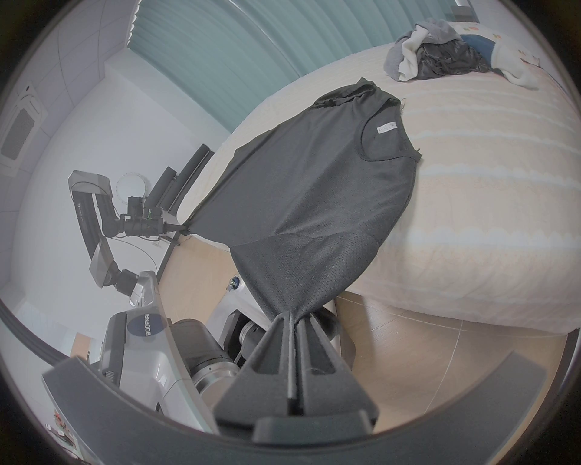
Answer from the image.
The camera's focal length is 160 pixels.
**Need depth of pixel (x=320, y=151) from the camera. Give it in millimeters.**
approximately 254 millimeters

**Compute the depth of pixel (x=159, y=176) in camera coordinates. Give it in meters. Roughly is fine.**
approximately 1.87 meters

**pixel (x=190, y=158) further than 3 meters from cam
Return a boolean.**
false

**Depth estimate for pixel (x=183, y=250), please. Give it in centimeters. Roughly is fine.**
approximately 190 centimeters

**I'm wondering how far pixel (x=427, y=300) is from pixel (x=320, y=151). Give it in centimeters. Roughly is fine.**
approximately 27 centimeters

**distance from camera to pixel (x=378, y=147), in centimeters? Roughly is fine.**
approximately 18 centimeters

